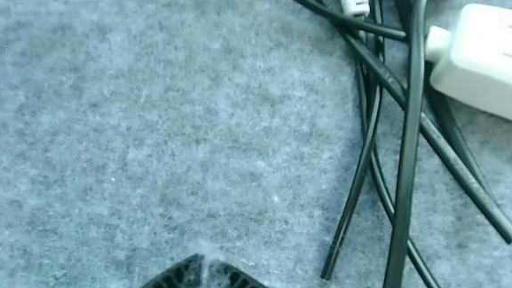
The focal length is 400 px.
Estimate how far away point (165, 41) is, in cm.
16.0
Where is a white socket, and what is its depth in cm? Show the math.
Position in the image: (476, 60)
Endpoints: (468, 4), (468, 105)
Size in pixels = 105 - 4 = 101 px
True size ~ 3.4 cm
Depth = focal length * true size / size in pixels = 400 * 3.4 / 101 = 13.5 cm
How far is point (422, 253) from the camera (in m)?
0.146
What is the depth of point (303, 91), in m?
0.156
